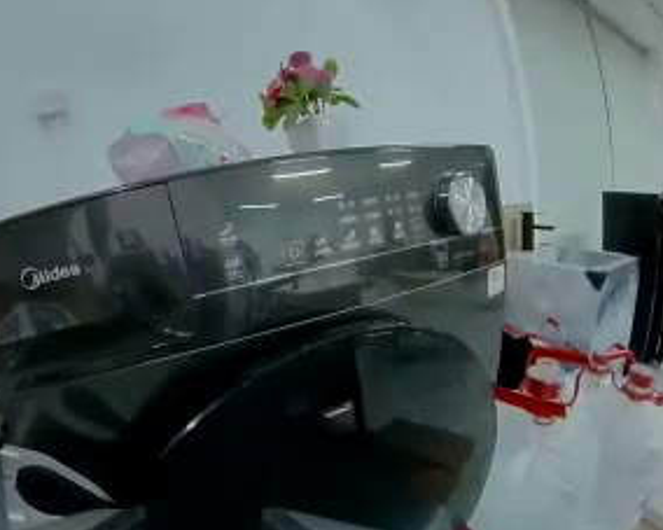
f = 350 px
(1) What distance is the spot at x=19, y=143 from the camera at? Use cm.
Solution: 70.6
(2) Determine whether the spot at x=381, y=414 or the silver knob located at x=461, y=204 is closer to the camera.
Solution: spot at x=381, y=414
(3) Depth order question: does the spot at x=521, y=435 come after the spot at x=365, y=414 going away from the camera?
Solution: yes
